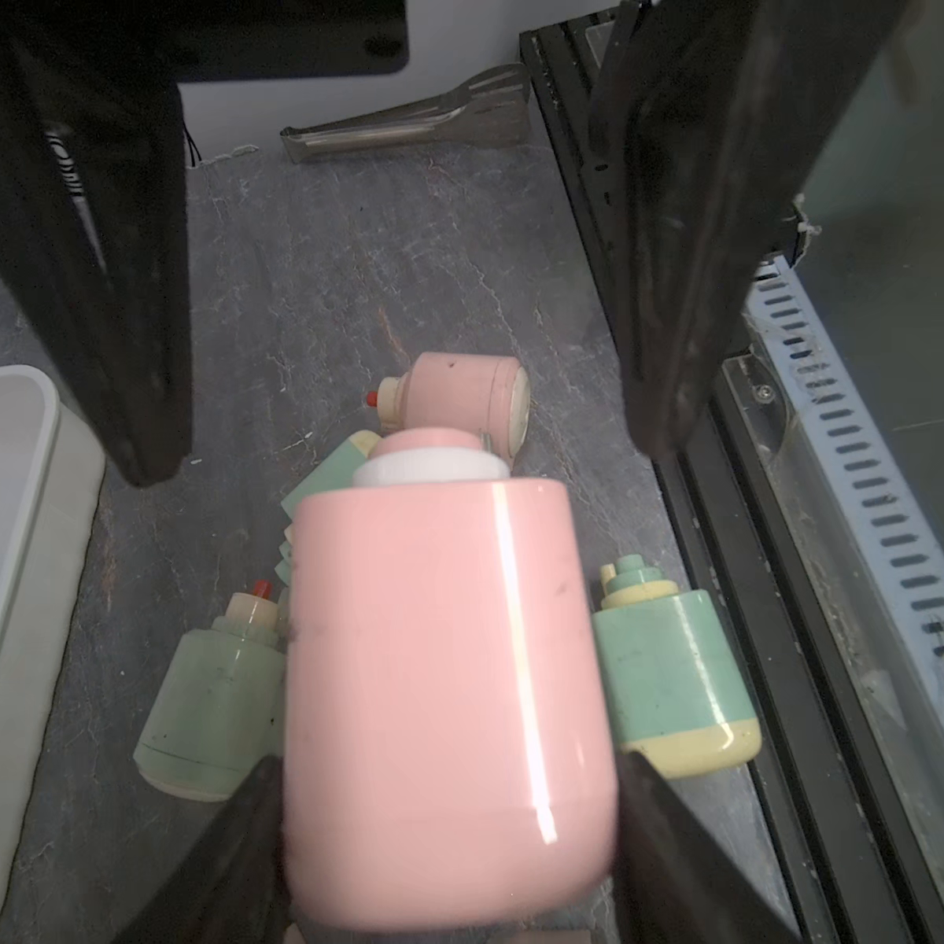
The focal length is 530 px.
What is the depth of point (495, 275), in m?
0.424
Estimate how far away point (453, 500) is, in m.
0.091
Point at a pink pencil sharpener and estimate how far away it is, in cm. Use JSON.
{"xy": [441, 654], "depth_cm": 8.2}
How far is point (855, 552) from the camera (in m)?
0.293
